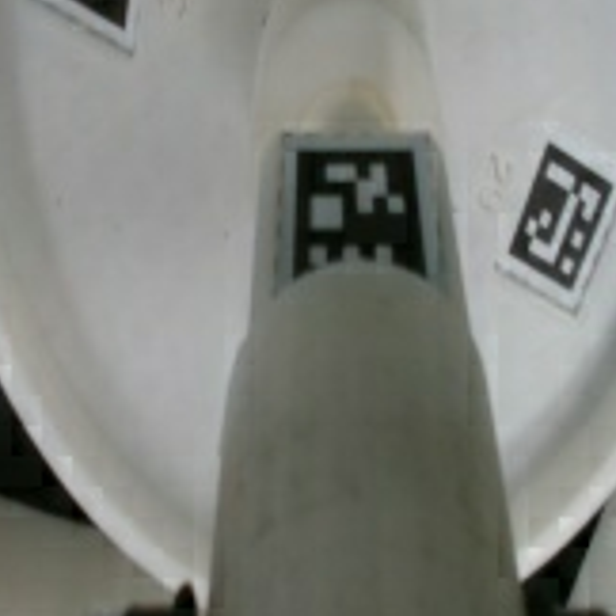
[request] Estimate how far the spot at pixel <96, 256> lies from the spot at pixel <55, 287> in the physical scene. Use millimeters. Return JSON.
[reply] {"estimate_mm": 12}
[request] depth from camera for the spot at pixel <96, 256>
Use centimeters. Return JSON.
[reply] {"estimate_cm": 16.6}
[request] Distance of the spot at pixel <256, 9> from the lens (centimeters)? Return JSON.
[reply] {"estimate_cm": 14.5}
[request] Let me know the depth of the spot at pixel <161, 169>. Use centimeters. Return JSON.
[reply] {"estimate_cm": 15.8}
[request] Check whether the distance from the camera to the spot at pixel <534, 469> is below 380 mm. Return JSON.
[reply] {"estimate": true}
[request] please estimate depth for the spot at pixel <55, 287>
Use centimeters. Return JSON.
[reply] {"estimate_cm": 16.6}
